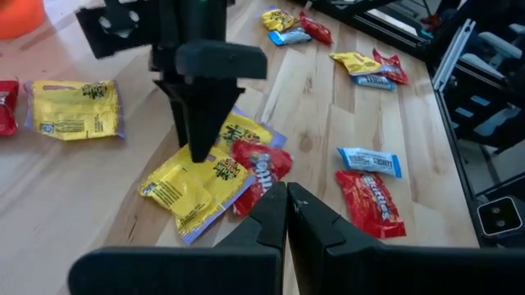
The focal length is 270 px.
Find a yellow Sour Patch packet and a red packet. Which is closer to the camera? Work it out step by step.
Yellow Sour Patch packet: at (75, 107), depth ≈ 25.6 cm
Red packet: at (372, 210), depth ≈ 29.9 cm
Compare the depths: 25.6 < 29.9
Closer to the camera: yellow Sour Patch packet
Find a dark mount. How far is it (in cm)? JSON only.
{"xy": [199, 62], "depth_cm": 15.2}
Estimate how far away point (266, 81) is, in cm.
38.8
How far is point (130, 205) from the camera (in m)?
0.228
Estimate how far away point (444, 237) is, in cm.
32.3
